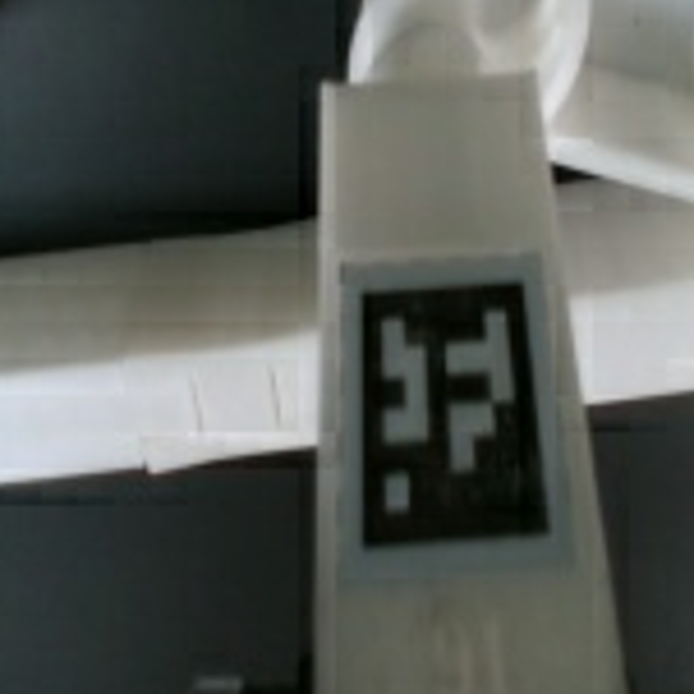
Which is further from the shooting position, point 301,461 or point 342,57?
point 301,461

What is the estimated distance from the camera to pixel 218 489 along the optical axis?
0.794 feet

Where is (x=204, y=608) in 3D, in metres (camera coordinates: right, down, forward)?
(-0.050, 0.052, 0.264)

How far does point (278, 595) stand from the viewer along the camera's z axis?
260 millimetres

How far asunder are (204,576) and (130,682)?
0.150ft

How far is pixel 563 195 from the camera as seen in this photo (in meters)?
0.193

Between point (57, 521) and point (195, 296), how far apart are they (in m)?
0.087

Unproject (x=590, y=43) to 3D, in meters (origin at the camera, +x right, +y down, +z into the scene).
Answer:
(0.061, -0.043, 0.179)

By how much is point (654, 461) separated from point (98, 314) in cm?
17.1

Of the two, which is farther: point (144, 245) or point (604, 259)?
point (144, 245)

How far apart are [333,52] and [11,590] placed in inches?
6.37

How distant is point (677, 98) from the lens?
17.9 cm

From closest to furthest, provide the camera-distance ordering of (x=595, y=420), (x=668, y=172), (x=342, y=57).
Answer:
(x=668, y=172) < (x=342, y=57) < (x=595, y=420)

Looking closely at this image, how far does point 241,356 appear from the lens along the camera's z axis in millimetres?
183

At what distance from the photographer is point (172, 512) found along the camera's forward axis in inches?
9.71

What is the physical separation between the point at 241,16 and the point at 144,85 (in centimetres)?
2.8

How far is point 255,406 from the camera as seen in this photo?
0.188 meters

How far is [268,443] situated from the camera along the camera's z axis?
192 mm

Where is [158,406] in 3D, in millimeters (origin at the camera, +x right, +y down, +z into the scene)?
(-47, 9, 189)

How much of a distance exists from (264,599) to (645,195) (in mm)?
150

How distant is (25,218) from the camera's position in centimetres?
20.8

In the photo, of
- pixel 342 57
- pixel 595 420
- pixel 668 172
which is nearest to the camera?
pixel 668 172
